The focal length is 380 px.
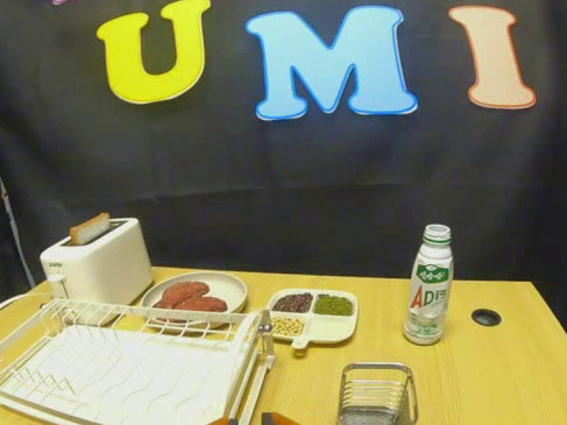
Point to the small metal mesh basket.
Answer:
(375, 413)

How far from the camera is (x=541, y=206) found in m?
0.758

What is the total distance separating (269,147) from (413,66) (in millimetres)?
382

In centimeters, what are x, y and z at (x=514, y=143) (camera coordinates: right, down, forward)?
(51.6, -19.7, 73.8)

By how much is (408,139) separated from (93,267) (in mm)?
683

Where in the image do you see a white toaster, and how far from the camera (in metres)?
(97, 262), 0.588 metres

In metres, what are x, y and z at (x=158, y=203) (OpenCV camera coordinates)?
(-0.304, -0.032, 0.905)

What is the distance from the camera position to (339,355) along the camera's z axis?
0.514 metres

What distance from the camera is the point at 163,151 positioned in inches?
34.26

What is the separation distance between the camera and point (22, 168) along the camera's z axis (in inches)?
36.30

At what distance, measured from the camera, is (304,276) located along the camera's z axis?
0.800m

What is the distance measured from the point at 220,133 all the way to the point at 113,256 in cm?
39.4

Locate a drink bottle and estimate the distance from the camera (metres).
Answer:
[429, 287], 0.495 metres

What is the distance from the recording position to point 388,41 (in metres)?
0.734

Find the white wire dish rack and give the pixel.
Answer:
(117, 373)

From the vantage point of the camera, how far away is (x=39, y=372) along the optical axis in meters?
0.440

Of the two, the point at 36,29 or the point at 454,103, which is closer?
the point at 454,103

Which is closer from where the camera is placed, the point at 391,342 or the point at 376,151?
the point at 391,342

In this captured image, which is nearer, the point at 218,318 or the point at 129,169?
the point at 218,318

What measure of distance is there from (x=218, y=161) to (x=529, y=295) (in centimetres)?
75.3

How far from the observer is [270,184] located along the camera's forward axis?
85.7 centimetres
